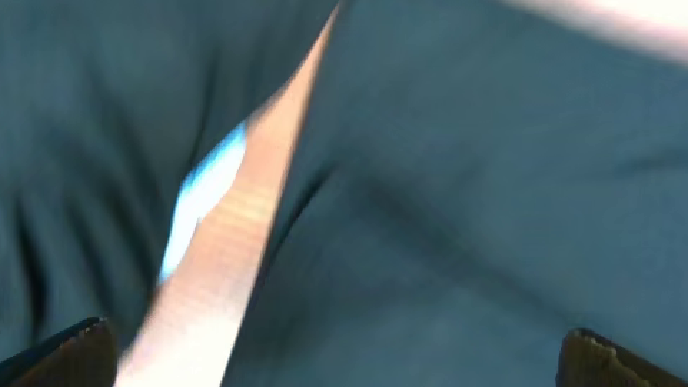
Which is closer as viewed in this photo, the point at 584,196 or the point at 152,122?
the point at 152,122

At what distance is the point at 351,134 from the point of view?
0.253 meters

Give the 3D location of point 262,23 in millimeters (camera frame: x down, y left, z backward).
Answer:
(-87, 42, -235)

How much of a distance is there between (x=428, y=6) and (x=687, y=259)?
20.1 cm

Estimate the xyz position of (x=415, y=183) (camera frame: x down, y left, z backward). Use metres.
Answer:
(-0.006, -0.039, -0.256)

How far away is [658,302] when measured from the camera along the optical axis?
0.261m

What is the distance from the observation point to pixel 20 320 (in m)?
0.221

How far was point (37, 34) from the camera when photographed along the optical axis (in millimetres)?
225

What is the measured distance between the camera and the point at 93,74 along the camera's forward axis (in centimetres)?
22.5

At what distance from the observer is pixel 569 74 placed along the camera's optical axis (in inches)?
9.87

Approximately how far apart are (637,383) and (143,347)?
254 mm

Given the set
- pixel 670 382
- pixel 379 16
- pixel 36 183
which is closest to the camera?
pixel 670 382

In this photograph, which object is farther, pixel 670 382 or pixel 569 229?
pixel 569 229

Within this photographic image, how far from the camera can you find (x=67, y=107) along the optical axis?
0.225m

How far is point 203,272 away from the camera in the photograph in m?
0.259

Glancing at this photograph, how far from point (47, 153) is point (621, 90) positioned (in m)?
0.299

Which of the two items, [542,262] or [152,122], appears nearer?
[152,122]

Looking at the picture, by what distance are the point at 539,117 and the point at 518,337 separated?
0.403ft

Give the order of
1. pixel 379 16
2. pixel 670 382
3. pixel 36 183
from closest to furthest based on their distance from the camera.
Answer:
1. pixel 670 382
2. pixel 36 183
3. pixel 379 16

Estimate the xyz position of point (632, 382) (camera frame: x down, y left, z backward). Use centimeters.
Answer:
(3.0, -4.6, -7.4)

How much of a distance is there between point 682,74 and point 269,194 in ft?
0.771

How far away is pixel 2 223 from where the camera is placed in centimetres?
22.3

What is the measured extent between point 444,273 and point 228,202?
126mm
